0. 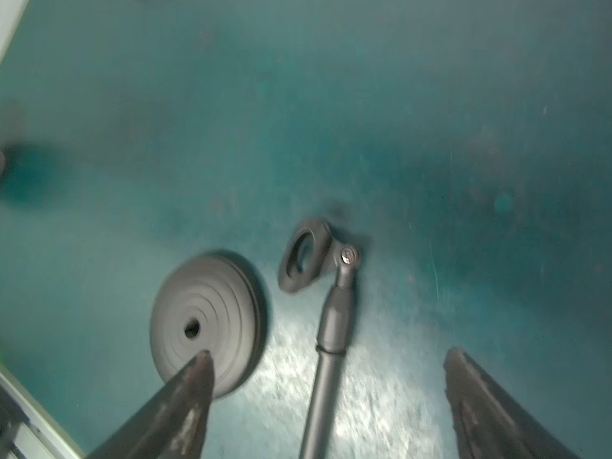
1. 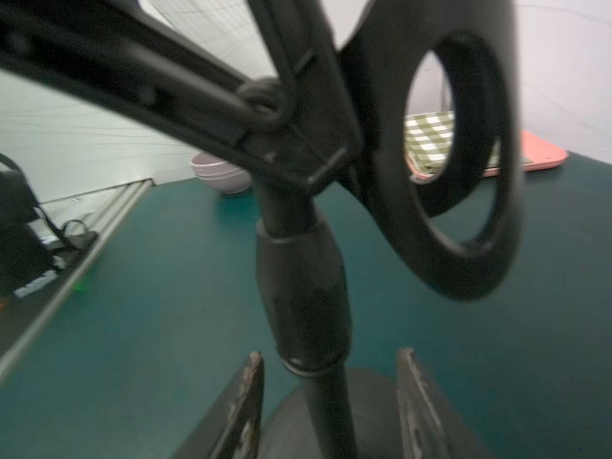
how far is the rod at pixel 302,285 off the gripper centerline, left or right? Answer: Left: 0.6 cm
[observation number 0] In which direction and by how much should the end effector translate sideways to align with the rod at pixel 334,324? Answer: Right: 0.7 cm
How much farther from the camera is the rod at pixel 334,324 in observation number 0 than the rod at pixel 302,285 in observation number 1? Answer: 14.1 cm
